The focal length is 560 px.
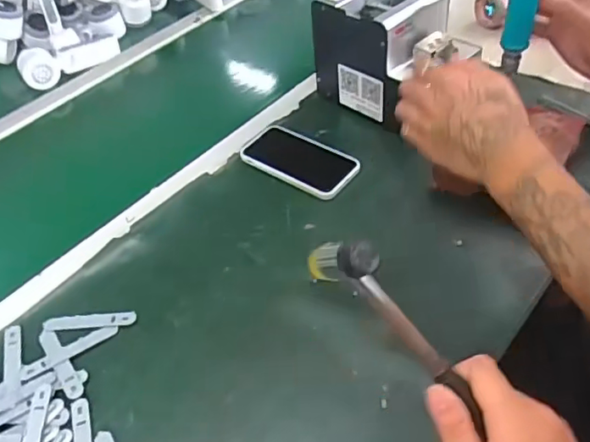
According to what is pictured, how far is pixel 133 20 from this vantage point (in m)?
1.051

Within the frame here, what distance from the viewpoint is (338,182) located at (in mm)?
666

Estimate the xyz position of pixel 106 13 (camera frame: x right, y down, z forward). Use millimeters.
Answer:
(-346, -382, 1024)

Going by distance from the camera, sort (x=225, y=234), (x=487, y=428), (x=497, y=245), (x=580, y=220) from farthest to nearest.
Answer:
1. (x=225, y=234)
2. (x=497, y=245)
3. (x=580, y=220)
4. (x=487, y=428)

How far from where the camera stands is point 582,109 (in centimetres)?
73.7

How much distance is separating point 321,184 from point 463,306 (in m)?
0.221

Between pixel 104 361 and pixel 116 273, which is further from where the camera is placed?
pixel 116 273

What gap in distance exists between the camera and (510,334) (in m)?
0.511

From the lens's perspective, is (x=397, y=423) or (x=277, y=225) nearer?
(x=397, y=423)

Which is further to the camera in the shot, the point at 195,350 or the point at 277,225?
the point at 277,225

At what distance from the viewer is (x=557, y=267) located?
441 millimetres

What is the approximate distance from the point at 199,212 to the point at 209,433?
260 millimetres

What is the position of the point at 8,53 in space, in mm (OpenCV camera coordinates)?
(-511, -298, 994)

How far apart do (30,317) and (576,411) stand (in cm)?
58.4

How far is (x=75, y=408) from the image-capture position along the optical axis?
0.496m

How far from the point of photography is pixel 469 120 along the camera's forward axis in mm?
494

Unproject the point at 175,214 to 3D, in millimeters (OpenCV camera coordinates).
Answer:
(-138, -7, 647)

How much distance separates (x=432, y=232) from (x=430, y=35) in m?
0.259

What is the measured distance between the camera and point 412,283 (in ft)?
1.903

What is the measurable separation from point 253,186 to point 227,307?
16.5 cm

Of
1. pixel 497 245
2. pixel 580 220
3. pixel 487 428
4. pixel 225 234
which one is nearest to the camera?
pixel 487 428

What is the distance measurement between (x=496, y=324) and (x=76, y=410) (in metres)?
0.389

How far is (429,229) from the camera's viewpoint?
61.1 centimetres
